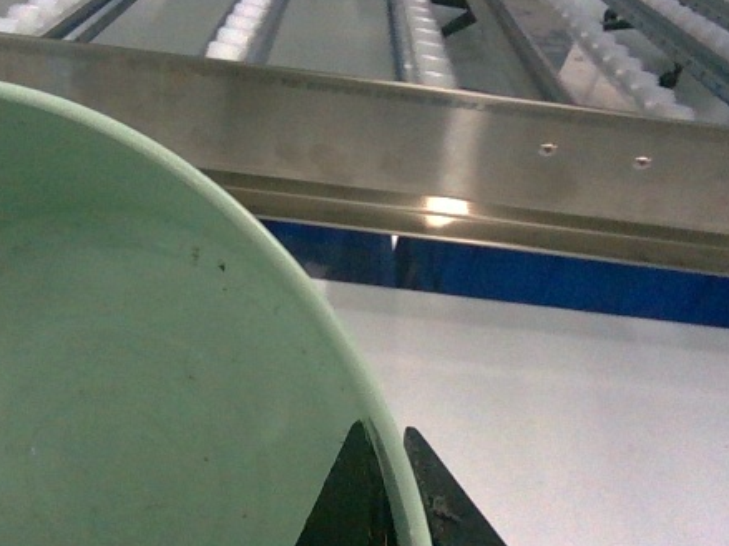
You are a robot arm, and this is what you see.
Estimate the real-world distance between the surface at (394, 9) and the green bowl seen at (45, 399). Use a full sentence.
The distance separating the surface at (394, 9) and the green bowl seen at (45, 399) is roughly 659 millimetres.
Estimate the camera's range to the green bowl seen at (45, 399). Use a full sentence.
The camera is separated from the green bowl seen at (45, 399) by 113 millimetres.
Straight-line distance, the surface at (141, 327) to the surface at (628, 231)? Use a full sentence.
Measured point to point, the surface at (141, 327) and the surface at (628, 231) are 389 millimetres apart.
